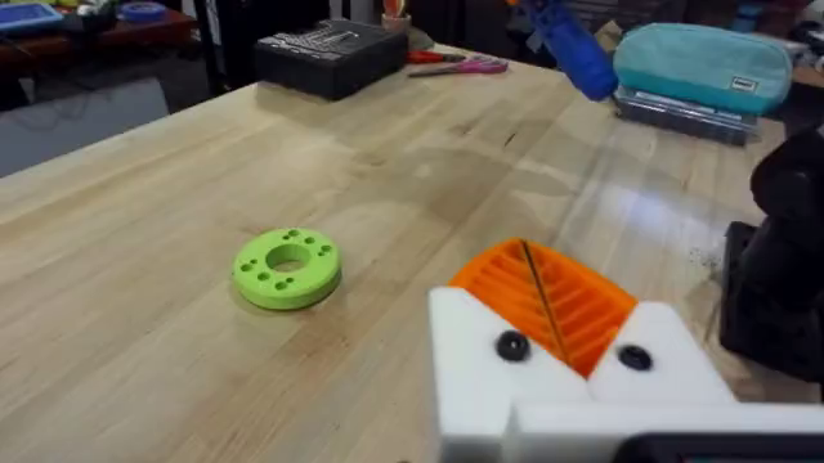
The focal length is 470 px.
Prompt: Determine whether the teal pouch is wider than 2 inches. (yes/no)
Response: yes

